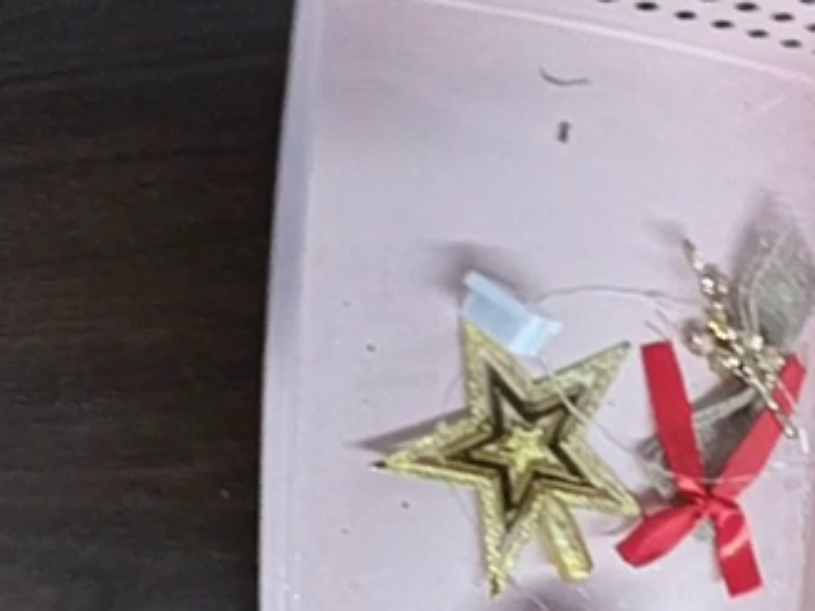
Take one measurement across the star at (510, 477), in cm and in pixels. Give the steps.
True span ≈ 7.2 cm
Edges: (494, 594), (526, 372)
Span in pixels = √((526 - 494)² + (594 - 372)²) = 224 px
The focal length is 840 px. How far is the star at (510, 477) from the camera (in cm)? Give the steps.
Depth = focal length · true span / span in pixels = 840 · 7.2 / 224 = 27.0 cm
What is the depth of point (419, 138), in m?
0.26
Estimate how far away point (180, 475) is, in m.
0.24
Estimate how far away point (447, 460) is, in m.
0.26
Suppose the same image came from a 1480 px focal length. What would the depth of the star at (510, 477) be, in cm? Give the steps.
Depth = focal length · true span / span in pixels = 1480 · 7.2 / 224 = 47.6 cm
